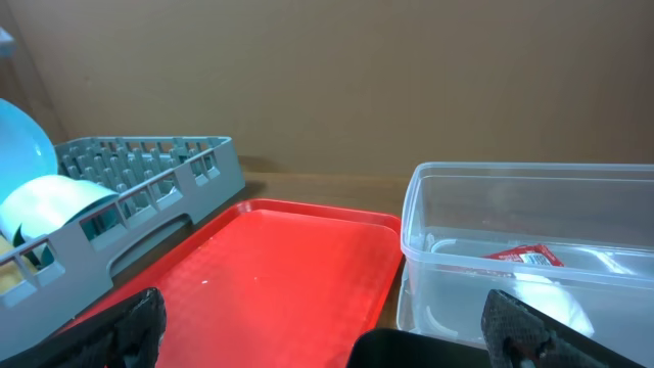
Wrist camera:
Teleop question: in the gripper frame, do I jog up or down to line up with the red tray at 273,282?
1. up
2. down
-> 2.
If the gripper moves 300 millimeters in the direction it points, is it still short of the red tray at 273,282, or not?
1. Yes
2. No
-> 2.
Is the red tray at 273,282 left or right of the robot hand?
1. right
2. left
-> 2.
